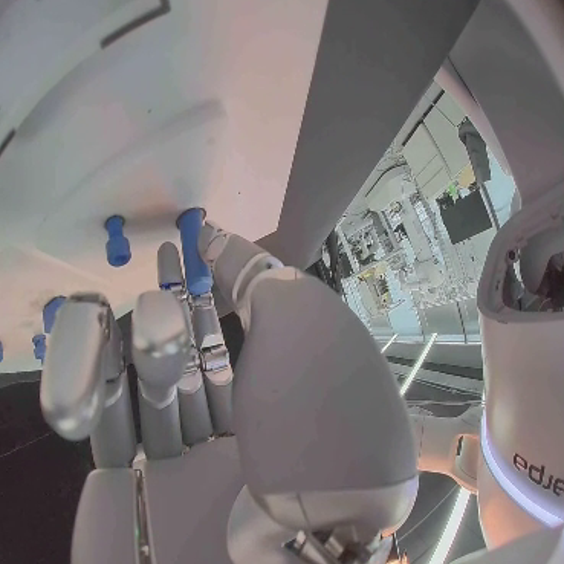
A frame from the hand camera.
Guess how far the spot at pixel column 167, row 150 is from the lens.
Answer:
about 81 millimetres
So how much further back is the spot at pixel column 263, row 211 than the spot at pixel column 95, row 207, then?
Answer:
about 122 millimetres
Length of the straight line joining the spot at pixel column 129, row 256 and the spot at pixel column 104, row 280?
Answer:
about 67 millimetres
